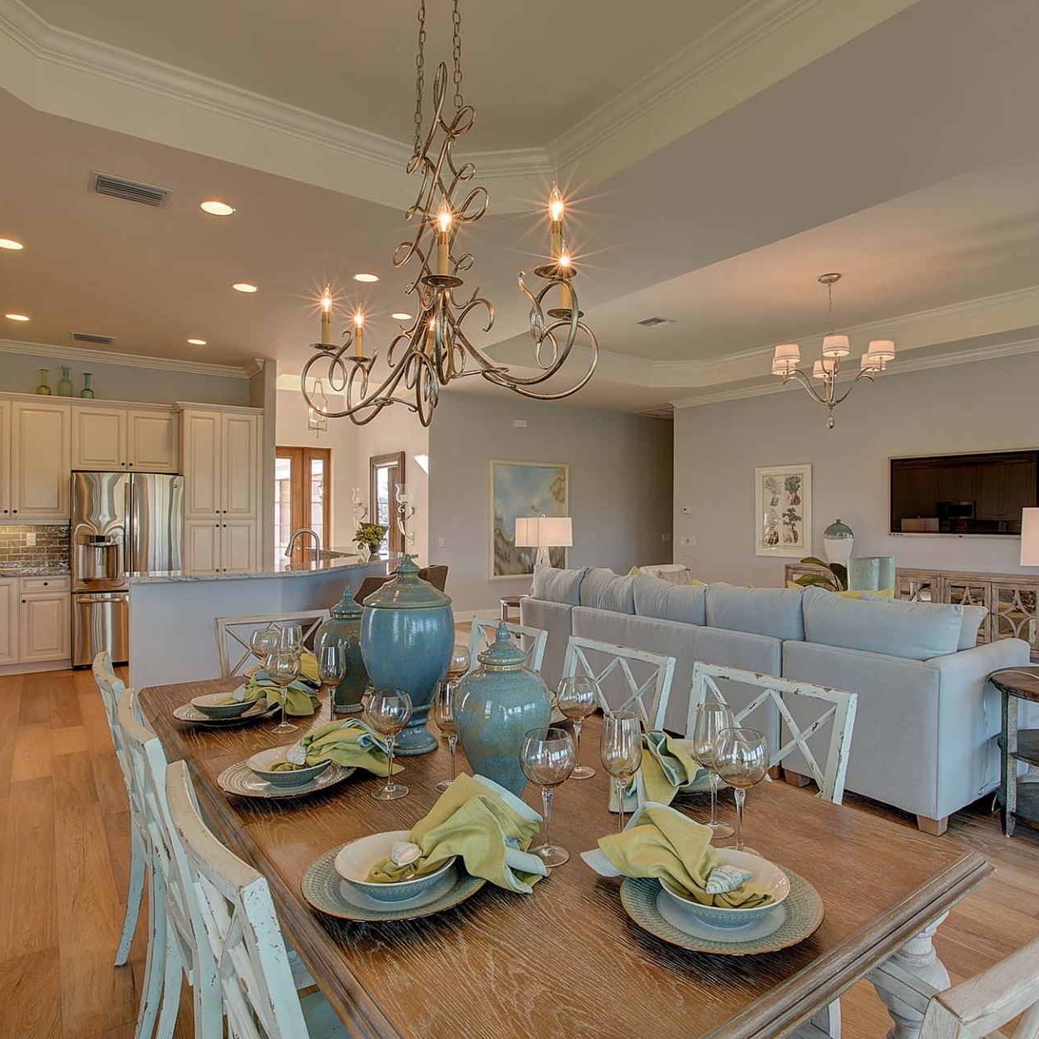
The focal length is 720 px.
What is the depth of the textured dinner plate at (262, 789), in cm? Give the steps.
Edge pixels: (217, 777), (342, 781)
Physical span ≈ 26.7 cm
Apparent span = √((342 − 217)² + (781 − 777)²) = 125 px
Distance from the camera = focal length × physical span ÷ apparent span = 720 × 26.7 ÷ 125 = 153.8 cm
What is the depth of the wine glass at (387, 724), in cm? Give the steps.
Edge pixels: (389, 689), (383, 800)
Physical span ≈ 23.5 cm
Apparent span = √((389 − 383)² + (800 − 689)²) = 111 px
Distance from the camera = focal length × physical span ÷ apparent span = 720 × 23.5 ÷ 111 = 152.4 cm
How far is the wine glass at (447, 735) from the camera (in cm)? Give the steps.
Edge pixels: (444, 679), (443, 791)
Physical span ≈ 26.4 cm
Apparent span = √((444 − 443)² + (791 − 679)²) = 112 px
Distance from the camera = focal length × physical span ÷ apparent span = 720 × 26.4 ÷ 112 = 169.7 cm
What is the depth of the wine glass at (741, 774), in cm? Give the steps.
Edge pixels: (741, 727), (741, 851)
Physical span ≈ 22.4 cm
Apparent span = 851 − 727 = 124 px
Distance from the camera = focal length × physical span ÷ apparent span = 720 × 22.4 ÷ 124 = 130.1 cm
